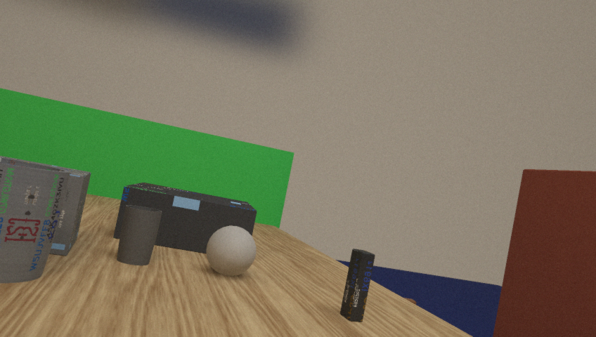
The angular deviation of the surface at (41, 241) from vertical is 4 deg.
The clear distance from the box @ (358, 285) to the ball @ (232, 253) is 10 centimetres.
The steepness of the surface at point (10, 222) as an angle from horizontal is 88 deg.
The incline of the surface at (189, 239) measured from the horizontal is 90 deg.
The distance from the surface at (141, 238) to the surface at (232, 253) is 8 centimetres.
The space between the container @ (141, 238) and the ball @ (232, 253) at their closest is 5 centimetres.
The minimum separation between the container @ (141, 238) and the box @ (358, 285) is 18 centimetres.
